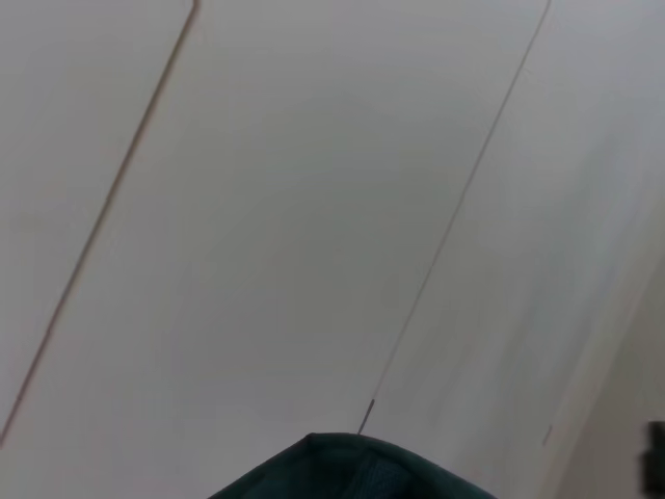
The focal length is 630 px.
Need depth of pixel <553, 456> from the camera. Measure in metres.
1.365 m.
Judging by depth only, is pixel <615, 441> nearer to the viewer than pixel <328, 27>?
No.
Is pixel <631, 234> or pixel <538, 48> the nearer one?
Pixel <538, 48>.
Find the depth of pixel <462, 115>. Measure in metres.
0.585 m.
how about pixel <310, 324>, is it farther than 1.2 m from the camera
No.
